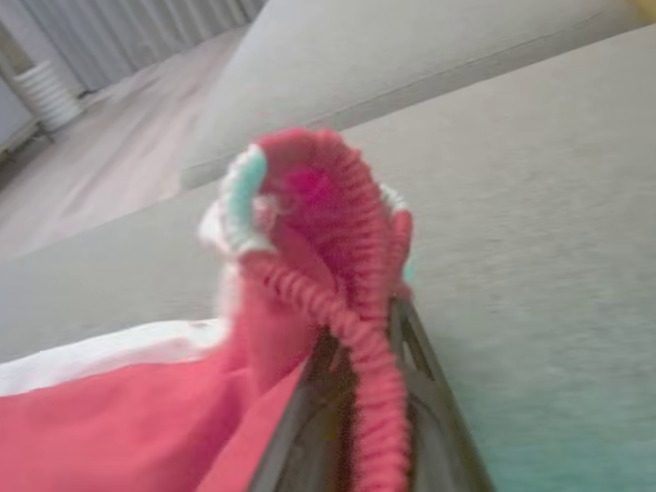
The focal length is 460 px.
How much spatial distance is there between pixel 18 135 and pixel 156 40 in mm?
1361

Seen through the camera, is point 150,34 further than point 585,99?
Yes

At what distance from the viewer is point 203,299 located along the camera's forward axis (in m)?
0.224

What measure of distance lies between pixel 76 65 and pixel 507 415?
4.319 meters

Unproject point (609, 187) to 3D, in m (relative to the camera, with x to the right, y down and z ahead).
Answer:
(0.113, -0.024, 0.175)

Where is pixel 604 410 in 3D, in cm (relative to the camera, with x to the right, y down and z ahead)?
(7.5, 4.5, 11.4)

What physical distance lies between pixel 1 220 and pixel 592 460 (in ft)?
7.911

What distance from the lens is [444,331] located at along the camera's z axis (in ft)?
0.505

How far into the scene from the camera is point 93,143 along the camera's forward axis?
2424 mm

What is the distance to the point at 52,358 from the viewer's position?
0.212m

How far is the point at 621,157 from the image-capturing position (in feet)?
0.610

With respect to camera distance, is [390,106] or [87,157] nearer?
[390,106]

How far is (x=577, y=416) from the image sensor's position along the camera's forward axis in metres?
0.116

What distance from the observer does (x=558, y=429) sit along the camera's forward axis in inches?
4.56

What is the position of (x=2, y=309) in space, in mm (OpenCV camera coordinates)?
(-220, 44, 321)

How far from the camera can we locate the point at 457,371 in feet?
0.461

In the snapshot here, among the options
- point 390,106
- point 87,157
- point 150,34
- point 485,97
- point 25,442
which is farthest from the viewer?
point 150,34

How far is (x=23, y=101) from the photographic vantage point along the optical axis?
9.073 feet

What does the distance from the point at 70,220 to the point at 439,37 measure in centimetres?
155.3

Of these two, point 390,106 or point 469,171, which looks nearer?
point 469,171

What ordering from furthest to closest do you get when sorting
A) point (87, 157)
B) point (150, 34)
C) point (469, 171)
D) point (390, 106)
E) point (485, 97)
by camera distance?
1. point (150, 34)
2. point (87, 157)
3. point (390, 106)
4. point (485, 97)
5. point (469, 171)

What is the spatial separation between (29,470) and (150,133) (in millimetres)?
2148

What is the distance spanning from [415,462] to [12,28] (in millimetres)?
3886
